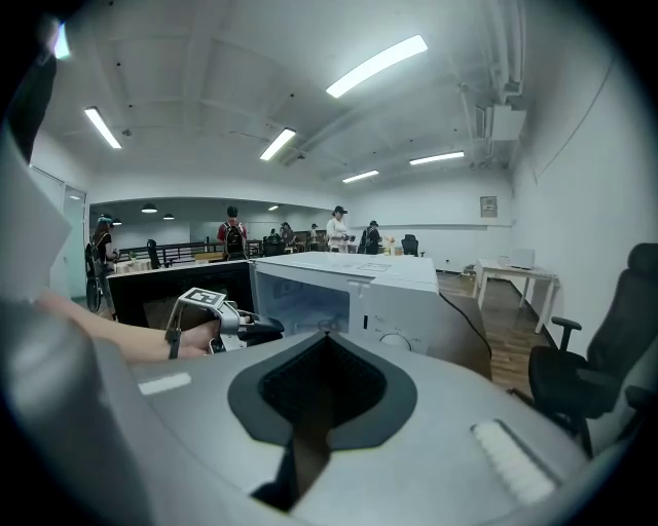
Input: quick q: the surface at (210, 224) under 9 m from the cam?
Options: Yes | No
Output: Yes
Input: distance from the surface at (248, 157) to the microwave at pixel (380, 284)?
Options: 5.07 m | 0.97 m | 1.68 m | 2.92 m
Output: 5.07 m
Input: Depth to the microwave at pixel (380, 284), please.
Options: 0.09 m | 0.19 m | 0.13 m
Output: 0.19 m
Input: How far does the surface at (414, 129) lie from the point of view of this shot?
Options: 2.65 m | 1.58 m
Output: 2.65 m
